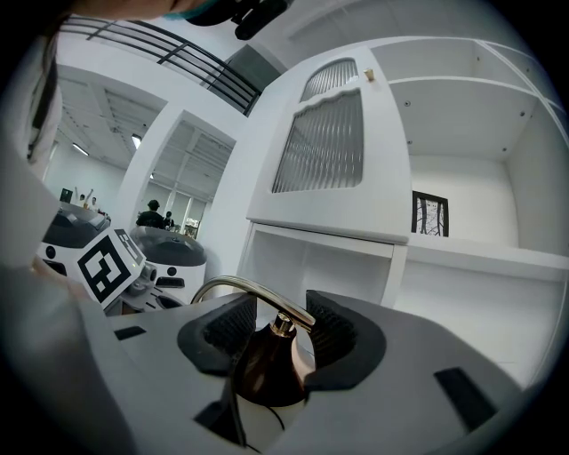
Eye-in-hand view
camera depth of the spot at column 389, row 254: 4.9 inches
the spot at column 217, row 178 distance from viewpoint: 127.0 inches
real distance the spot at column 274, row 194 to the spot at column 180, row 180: 191.2 inches
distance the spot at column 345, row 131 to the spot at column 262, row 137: 42.7 inches
